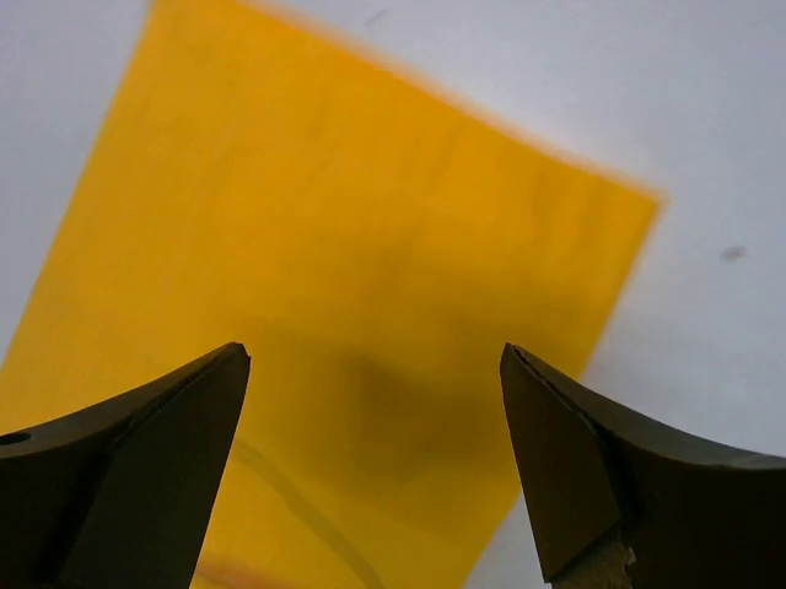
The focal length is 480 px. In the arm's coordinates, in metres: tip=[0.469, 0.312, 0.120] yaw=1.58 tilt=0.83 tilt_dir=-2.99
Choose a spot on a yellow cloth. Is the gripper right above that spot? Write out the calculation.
Yellow cloth: at (279, 199)
Spot straight below the gripper: (410, 321)
Gap right in the image ~ -0.067 m
Gap up in the image ~ 0.063 m
Image right, in the arm's axes = (cos(yaw), sin(yaw)) = (cos(1.58), sin(1.58)) = (-0.009, 1.000)
Image up, in the arm's axes = (-sin(yaw), cos(yaw)) = (-1.000, -0.009)
Move = gap right * image right + gap up * image up = -0.067 * (-0.009, 1.000) + 0.063 * (-1.000, -0.009) = (-0.062, -0.068) m
Target = tip + move = (0.469, 0.312) + (-0.062, -0.068) = (0.407, 0.244) m
Distance to move = sqrt((-0.062)**2 + (-0.068)**2) = 0.092 m
Lined up (within 0.02 m)? 0.092 >= 0.02, so no
